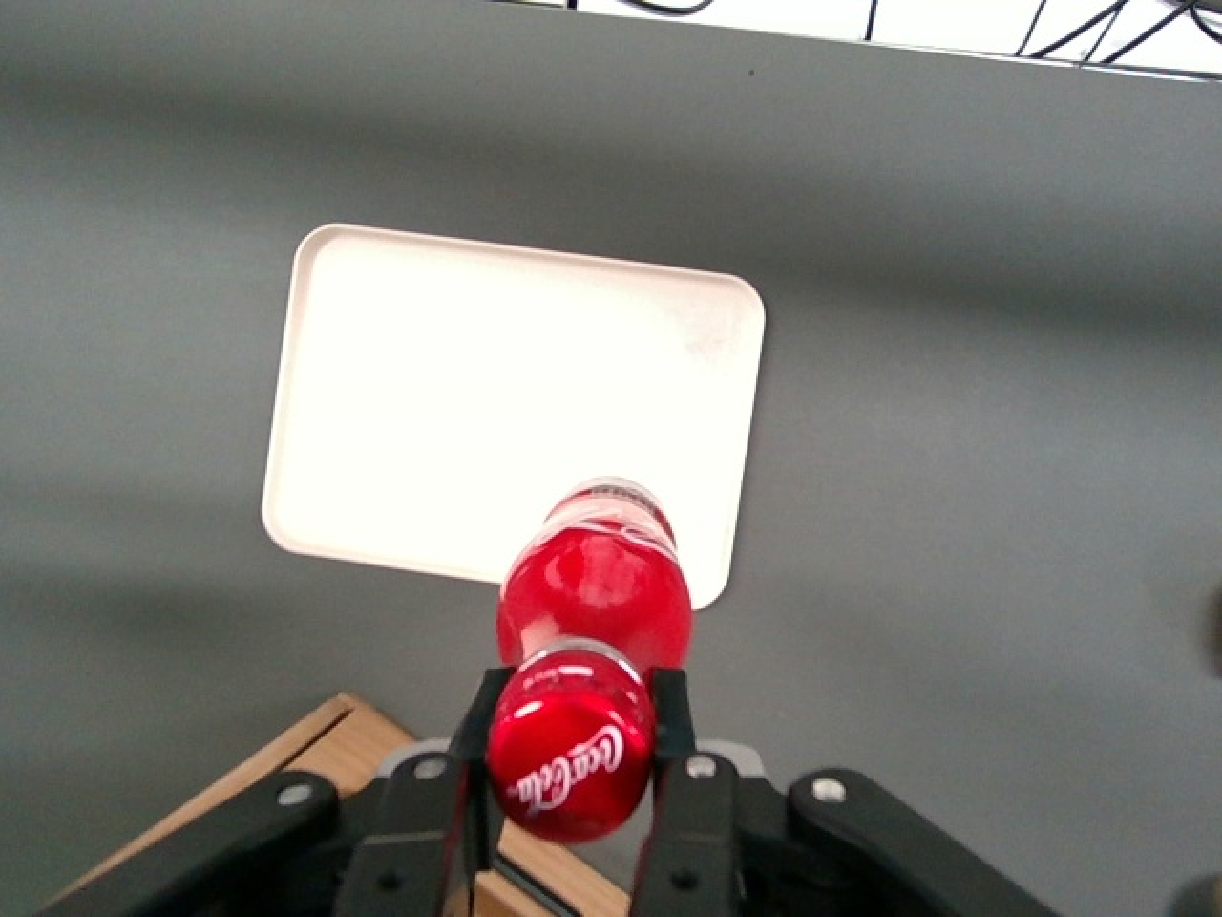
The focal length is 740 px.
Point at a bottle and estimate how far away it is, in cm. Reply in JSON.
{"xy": [596, 602], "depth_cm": 16.3}
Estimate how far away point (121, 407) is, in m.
0.599
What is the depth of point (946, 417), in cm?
58.2
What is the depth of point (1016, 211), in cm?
57.8
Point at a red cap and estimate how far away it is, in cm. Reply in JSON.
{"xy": [569, 736], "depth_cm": 11.3}
